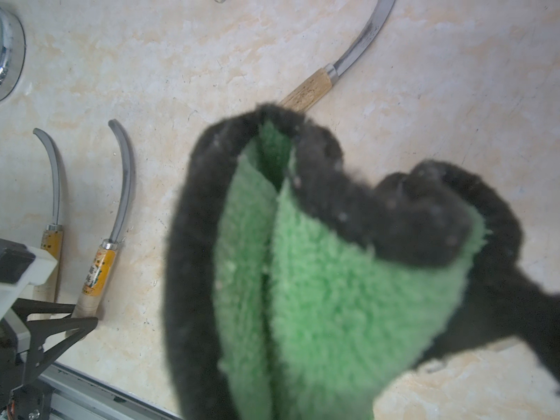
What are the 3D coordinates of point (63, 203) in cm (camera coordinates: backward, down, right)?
(-37.7, -0.8, -32.9)

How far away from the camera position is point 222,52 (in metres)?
0.297

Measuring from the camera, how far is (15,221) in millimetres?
411

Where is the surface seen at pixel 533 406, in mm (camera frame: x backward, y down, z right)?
(-177, 153, 212)

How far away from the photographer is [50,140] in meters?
0.391

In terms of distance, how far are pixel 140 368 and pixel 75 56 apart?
43.5cm

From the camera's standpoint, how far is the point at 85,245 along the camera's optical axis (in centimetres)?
35.9

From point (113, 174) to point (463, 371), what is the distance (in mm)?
463

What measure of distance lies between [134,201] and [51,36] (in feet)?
0.974

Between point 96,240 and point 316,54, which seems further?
point 96,240

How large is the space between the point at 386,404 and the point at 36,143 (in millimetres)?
593

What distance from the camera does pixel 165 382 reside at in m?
0.305

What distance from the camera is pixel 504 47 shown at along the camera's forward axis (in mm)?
200

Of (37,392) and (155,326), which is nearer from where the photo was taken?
(155,326)

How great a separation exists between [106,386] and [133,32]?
46.2cm

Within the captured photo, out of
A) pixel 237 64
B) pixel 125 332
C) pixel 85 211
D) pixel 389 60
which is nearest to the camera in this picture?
pixel 389 60

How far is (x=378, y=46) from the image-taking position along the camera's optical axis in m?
0.236

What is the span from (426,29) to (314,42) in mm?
107

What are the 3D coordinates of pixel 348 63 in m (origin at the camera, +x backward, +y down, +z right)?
(-0.244, -0.138, 0.070)

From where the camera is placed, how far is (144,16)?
341 millimetres

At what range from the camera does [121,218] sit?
1.099 ft

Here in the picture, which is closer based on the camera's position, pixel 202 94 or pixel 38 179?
pixel 202 94

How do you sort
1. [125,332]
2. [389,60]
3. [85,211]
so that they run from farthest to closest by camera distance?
[85,211]
[125,332]
[389,60]
